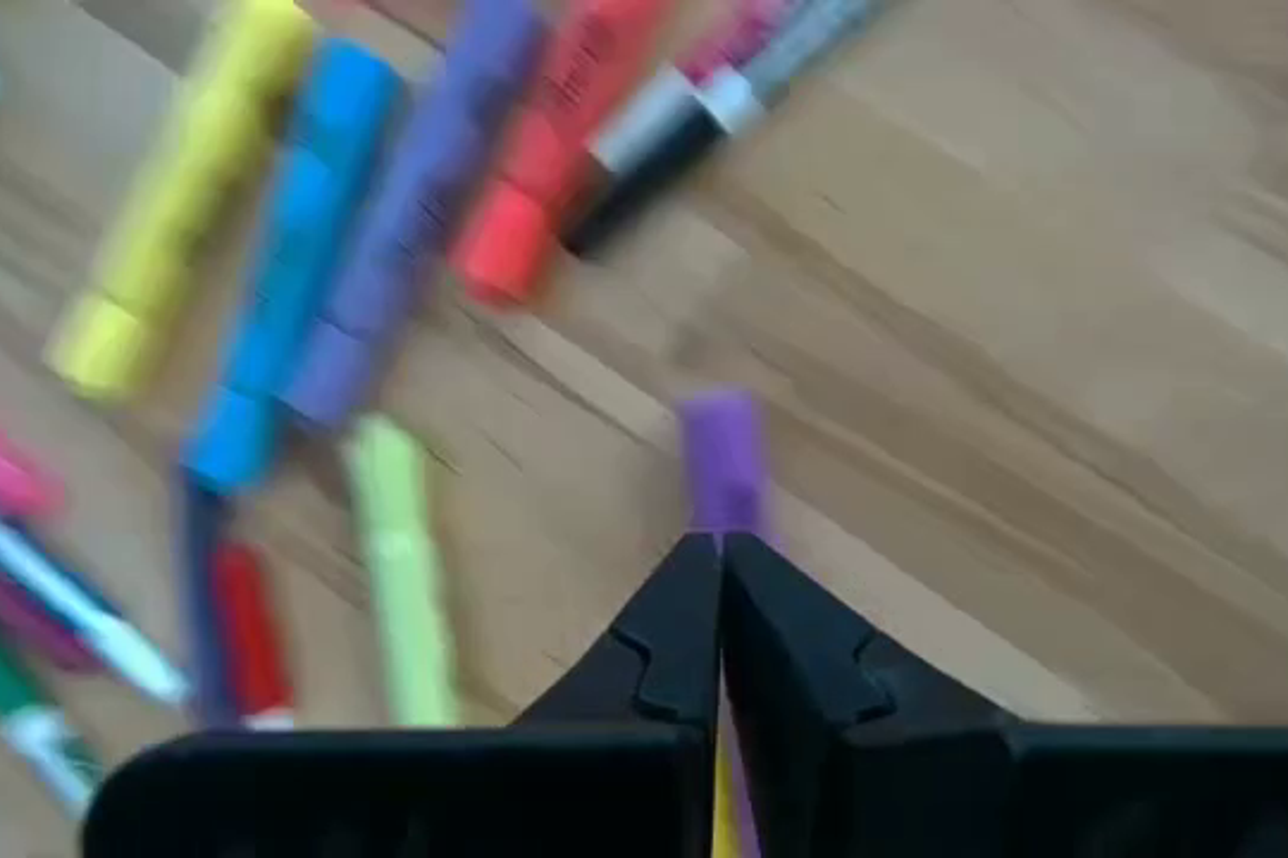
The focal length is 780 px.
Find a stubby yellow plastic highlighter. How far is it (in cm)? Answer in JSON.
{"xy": [385, 456], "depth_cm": 19.5}
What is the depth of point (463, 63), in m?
0.187
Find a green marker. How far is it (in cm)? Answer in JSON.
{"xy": [41, 737], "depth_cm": 22.4}
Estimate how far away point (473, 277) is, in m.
0.189
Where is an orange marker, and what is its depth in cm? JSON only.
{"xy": [597, 56], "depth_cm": 18.3}
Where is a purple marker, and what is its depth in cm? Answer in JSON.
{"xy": [449, 139], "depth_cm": 19.0}
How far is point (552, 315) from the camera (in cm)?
20.1
